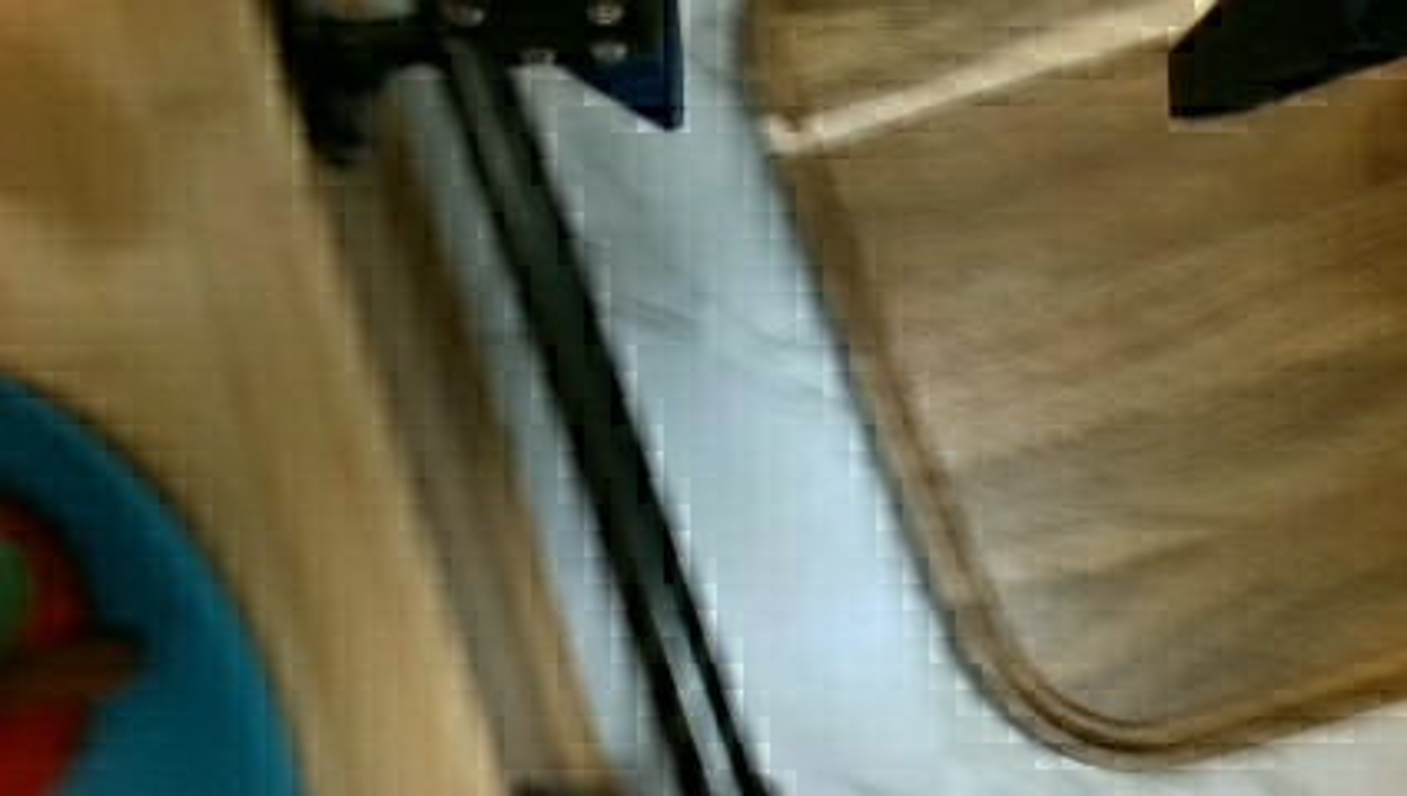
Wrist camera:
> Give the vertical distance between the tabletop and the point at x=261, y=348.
129 millimetres.
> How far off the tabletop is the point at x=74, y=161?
128 millimetres.
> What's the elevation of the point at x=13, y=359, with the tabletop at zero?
129 millimetres.
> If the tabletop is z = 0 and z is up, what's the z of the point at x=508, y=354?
0 millimetres.
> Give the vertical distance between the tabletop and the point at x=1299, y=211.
16 millimetres.
